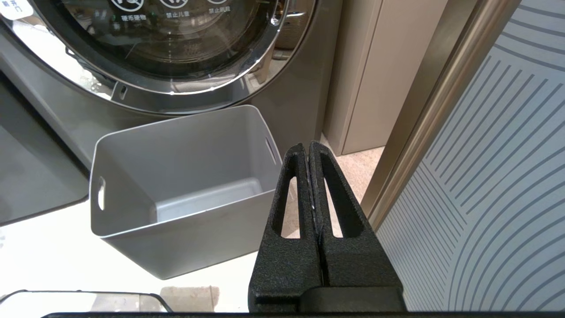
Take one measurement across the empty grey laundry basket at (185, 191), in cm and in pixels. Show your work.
Real size ≈ 36.6 cm
Edges: (169, 119), (203, 267)
Size in the image = √((203 - 169)² + (267 - 119)²) = 152 px
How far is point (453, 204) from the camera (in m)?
0.366
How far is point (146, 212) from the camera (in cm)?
75.1
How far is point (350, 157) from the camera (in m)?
0.938
